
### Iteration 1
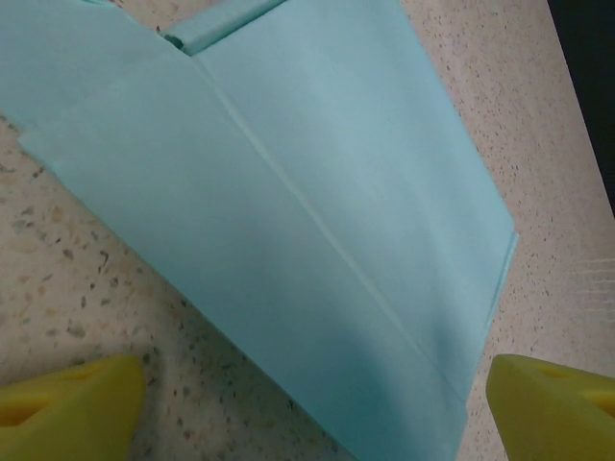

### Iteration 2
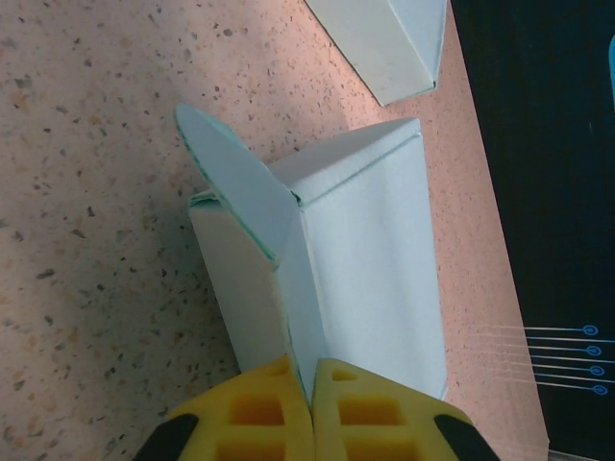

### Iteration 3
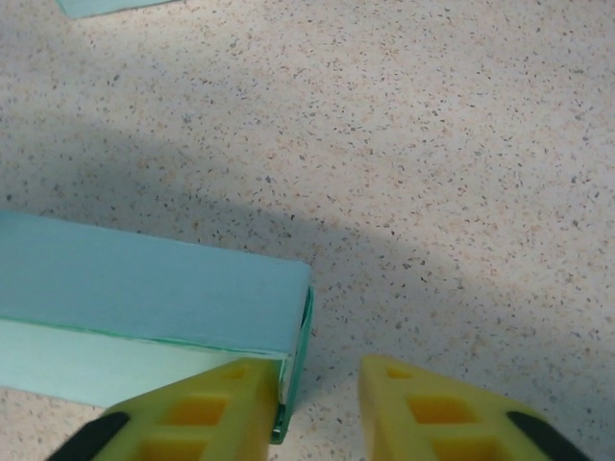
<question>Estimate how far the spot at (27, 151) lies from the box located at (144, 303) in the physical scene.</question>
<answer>about 214 millimeters</answer>
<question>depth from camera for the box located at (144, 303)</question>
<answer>about 90 millimeters</answer>
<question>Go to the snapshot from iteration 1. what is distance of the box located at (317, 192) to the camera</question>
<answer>about 105 millimeters</answer>
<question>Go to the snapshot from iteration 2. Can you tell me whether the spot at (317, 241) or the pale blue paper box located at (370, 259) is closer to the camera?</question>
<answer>the spot at (317, 241)</answer>
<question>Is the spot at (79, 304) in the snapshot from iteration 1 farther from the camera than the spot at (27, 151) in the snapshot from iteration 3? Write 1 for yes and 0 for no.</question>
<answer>0</answer>
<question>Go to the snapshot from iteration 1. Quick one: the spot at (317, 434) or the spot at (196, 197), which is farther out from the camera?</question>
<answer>the spot at (317, 434)</answer>
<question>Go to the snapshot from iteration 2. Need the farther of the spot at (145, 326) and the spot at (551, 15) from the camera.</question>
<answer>the spot at (551, 15)</answer>
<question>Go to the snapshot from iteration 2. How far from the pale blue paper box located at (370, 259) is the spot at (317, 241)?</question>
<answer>about 32 millimeters</answer>
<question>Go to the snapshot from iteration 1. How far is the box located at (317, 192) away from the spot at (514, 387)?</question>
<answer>about 66 millimeters</answer>
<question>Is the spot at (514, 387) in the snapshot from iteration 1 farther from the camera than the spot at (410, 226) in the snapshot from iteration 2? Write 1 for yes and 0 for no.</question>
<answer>0</answer>
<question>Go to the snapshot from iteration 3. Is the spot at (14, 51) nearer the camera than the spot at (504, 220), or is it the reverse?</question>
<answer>the spot at (504, 220)</answer>
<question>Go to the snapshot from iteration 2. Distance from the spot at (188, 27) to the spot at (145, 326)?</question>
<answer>about 118 millimeters</answer>
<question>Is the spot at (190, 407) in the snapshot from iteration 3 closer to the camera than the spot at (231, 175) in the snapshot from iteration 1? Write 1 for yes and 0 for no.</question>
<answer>1</answer>
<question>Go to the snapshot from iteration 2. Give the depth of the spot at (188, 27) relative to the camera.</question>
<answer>about 151 millimeters</answer>
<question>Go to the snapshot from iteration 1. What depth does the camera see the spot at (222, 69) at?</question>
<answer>about 90 millimeters</answer>
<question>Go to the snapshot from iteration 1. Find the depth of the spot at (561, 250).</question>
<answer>about 354 millimeters</answer>
